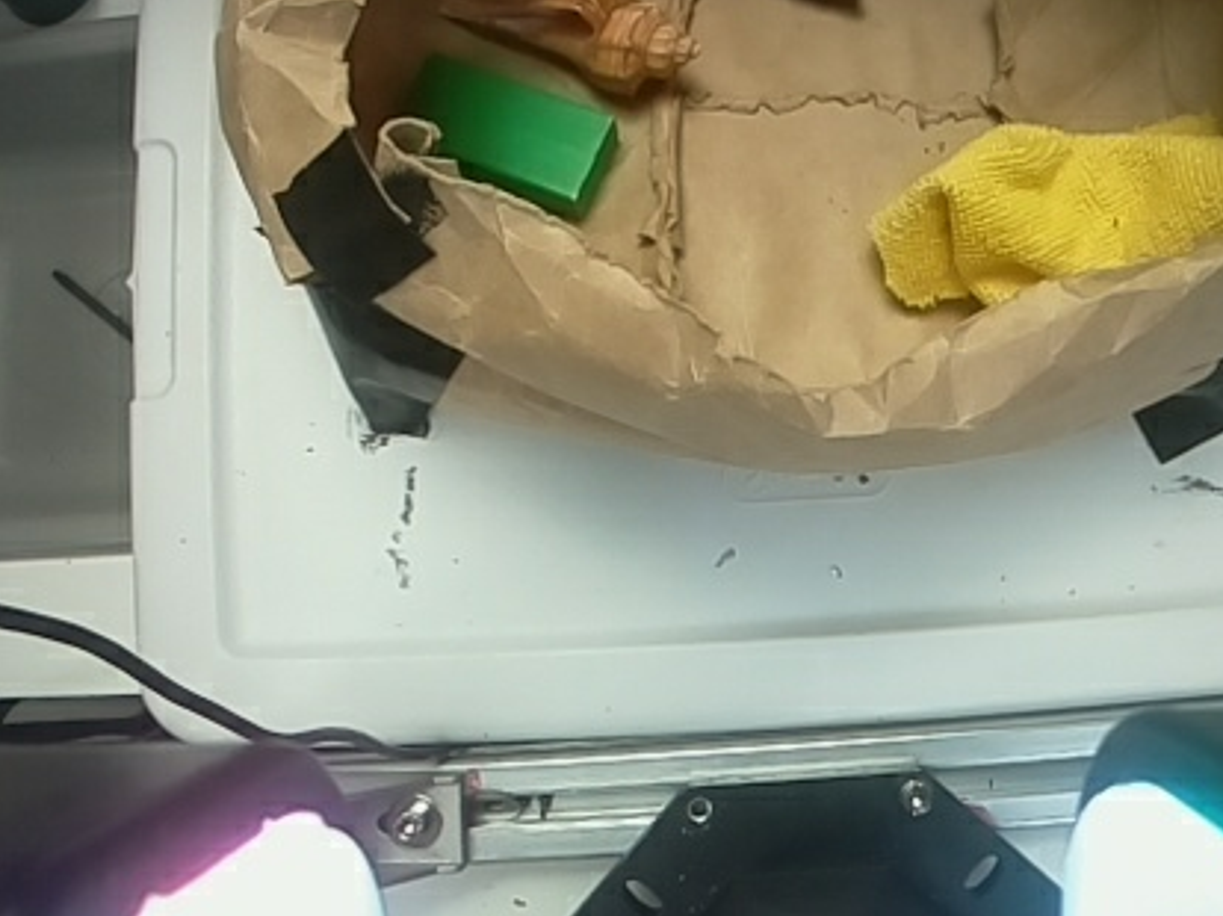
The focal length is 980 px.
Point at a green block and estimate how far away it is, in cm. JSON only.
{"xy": [509, 131], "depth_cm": 28.5}
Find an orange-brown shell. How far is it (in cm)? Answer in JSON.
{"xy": [595, 28], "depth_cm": 27.5}
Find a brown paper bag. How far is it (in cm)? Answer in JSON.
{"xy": [763, 400], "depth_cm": 15.9}
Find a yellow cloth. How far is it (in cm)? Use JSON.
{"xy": [1079, 202], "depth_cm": 25.8}
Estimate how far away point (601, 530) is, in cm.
29.0
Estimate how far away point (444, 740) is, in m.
0.29
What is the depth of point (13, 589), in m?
0.31
